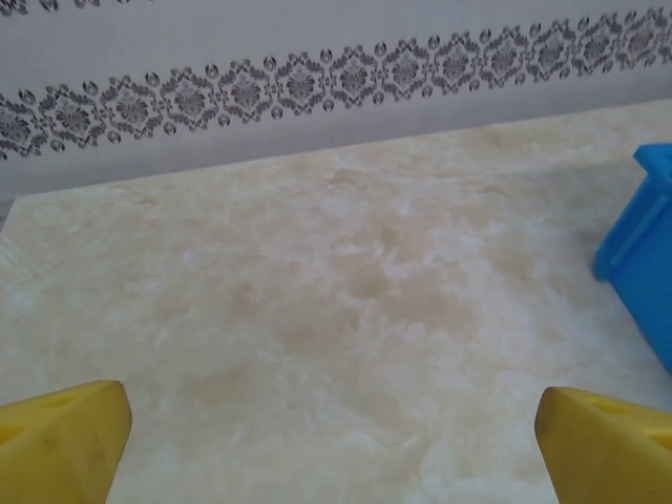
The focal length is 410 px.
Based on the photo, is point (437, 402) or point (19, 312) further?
point (19, 312)

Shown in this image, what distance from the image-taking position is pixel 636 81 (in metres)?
0.535

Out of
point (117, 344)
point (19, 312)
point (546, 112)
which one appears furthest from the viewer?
point (546, 112)

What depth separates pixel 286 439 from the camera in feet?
0.923

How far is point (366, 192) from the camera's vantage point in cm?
44.0

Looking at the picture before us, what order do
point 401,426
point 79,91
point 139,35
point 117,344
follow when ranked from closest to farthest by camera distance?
point 401,426 → point 117,344 → point 139,35 → point 79,91

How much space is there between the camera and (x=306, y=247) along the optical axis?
39.3 cm

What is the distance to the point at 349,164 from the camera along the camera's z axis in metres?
0.472

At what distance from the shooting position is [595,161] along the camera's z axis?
0.461 m

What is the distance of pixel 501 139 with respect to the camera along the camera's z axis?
0.493 metres

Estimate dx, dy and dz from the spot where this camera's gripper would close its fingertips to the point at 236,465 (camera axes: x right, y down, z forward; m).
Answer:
(-0.062, 0.105, 0.178)

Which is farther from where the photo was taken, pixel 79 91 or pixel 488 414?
pixel 79 91

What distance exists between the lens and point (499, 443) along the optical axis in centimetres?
27.4

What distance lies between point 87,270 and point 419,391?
31.6cm

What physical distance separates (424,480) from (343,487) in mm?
52

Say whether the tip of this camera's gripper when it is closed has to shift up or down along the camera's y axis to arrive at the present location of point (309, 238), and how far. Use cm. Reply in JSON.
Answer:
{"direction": "up", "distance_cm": 5.0}

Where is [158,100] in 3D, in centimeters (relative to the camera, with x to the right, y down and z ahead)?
(-17.9, -16.3, 43.0)

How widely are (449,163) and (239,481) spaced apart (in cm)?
37.6

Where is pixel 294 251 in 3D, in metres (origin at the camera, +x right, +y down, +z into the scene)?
(-0.033, -0.004, 0.391)

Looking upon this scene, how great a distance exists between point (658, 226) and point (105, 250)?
0.466 meters

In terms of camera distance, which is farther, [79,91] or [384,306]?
[79,91]

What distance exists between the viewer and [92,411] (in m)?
0.080

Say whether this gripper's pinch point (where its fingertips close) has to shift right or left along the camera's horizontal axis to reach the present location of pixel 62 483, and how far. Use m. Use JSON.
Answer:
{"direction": "left", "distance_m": 0.048}

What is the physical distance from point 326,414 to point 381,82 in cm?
36.0

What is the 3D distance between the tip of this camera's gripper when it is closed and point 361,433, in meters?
0.209

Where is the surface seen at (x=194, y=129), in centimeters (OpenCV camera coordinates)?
(-15.1, -14.1, 46.2)

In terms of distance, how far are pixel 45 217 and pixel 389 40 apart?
410 mm
